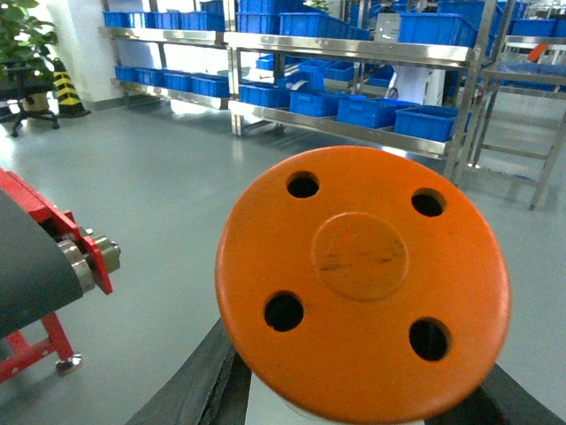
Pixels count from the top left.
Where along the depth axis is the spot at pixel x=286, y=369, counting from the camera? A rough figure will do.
70mm.
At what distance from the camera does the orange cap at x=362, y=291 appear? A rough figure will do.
75mm.
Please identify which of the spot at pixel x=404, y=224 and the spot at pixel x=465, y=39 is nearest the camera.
The spot at pixel x=404, y=224.
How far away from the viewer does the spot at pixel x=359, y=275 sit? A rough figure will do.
75mm.
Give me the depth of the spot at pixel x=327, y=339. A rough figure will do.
73mm.
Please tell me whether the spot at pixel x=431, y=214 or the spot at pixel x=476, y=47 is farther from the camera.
The spot at pixel x=476, y=47.
